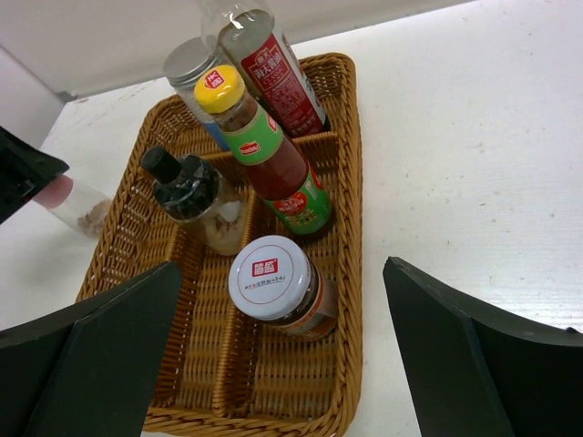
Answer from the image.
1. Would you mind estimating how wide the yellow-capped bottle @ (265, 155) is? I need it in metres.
Best guess: 0.038 m.
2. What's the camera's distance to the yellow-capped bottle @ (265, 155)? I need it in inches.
10.4 in or so.
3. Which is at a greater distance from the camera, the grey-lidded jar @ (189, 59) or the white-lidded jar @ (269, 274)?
The farther one is the grey-lidded jar.
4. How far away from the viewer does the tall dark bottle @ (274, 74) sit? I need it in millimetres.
The depth is 317 mm.
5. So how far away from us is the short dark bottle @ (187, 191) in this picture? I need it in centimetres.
About 30.6 cm.
